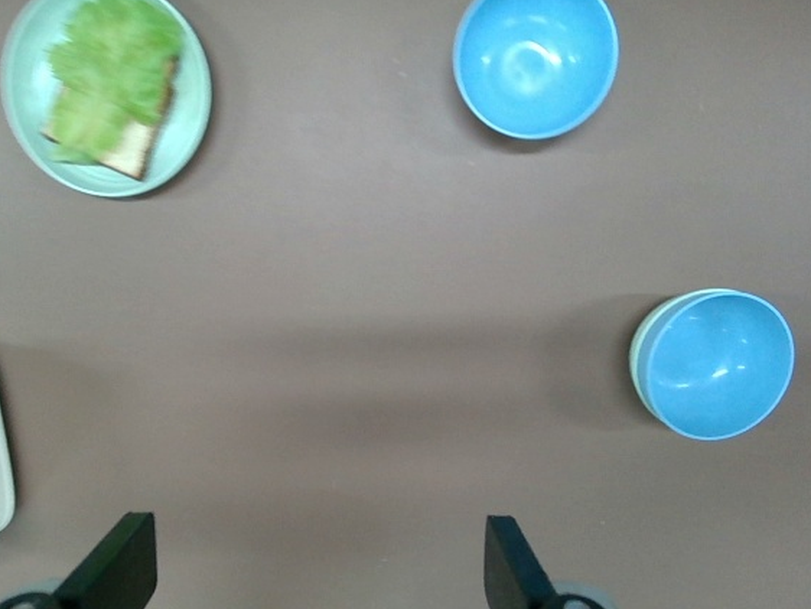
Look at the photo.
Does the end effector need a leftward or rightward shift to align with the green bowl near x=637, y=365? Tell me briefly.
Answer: Confirmed: right.
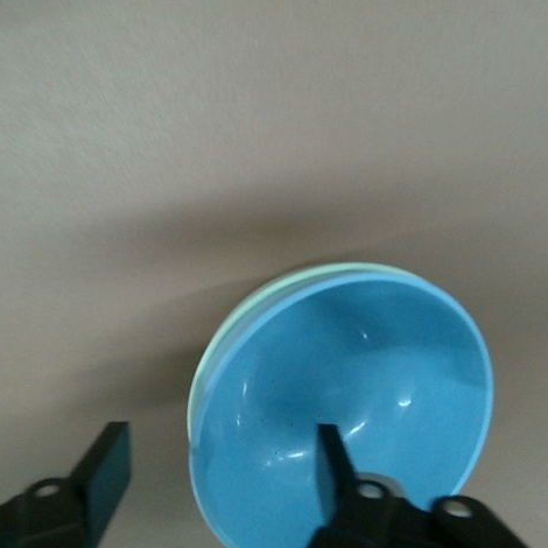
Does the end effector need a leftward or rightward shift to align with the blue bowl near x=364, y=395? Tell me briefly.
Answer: Confirmed: right.
